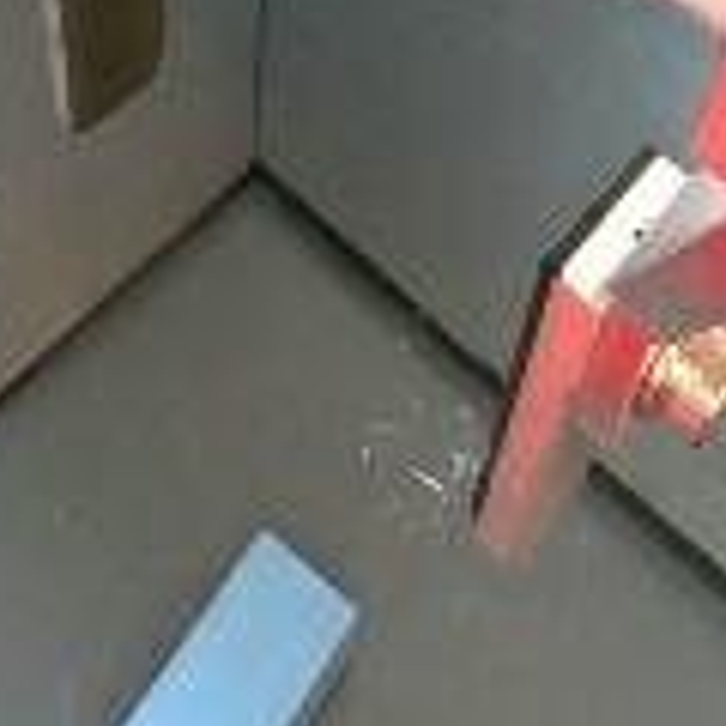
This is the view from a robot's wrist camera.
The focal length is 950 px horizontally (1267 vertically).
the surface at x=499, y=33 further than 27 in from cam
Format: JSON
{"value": false}
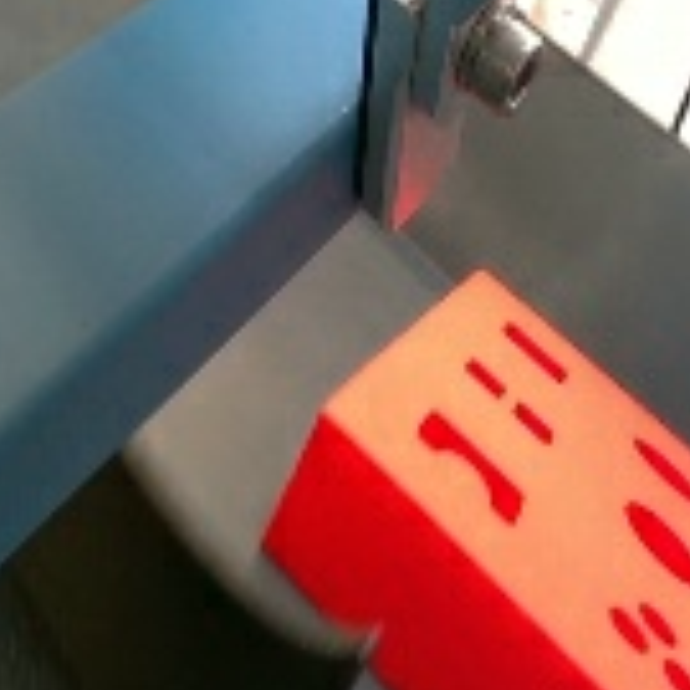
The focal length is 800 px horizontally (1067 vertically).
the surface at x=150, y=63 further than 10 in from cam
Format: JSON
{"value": false}
